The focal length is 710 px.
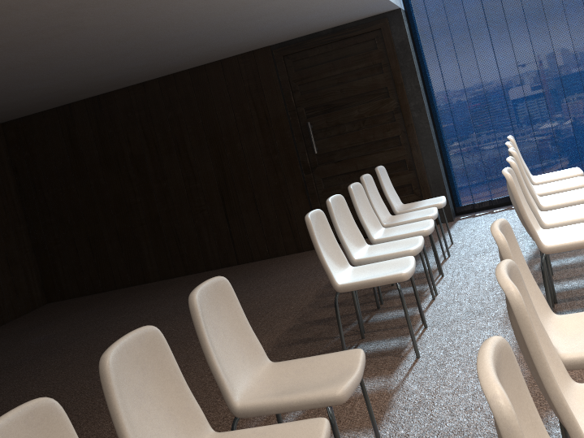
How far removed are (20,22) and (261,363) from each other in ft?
8.92

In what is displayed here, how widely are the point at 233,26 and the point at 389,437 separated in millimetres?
4200

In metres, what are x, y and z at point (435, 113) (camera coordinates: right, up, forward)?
(1.64, 1.20, 8.00)

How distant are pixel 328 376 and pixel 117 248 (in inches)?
271

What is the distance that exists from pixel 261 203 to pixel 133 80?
210 centimetres

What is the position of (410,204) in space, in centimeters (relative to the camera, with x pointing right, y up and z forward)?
(113, 14, 674)

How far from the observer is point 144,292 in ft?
28.3

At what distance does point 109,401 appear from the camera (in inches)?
83.2

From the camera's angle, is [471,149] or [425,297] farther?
[471,149]

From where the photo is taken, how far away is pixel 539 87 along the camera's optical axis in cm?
764

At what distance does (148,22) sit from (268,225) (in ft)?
12.4

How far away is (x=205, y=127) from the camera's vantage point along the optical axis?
28.2 ft

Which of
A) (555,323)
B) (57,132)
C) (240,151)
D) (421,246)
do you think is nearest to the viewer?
(555,323)

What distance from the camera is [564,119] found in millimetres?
7625

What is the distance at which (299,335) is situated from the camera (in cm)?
514

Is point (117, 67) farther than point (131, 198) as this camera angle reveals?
No

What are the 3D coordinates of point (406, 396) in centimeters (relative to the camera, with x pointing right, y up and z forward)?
(56, -86, 360)

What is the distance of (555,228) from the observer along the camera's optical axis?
4.14m

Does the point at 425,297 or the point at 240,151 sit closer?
the point at 425,297

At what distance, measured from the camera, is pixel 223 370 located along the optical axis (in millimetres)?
2769

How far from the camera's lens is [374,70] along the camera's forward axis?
7.94m

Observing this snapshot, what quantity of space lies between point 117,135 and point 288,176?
2.30m

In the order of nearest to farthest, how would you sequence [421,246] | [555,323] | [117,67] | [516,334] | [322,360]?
[516,334] → [555,323] → [322,360] → [421,246] → [117,67]
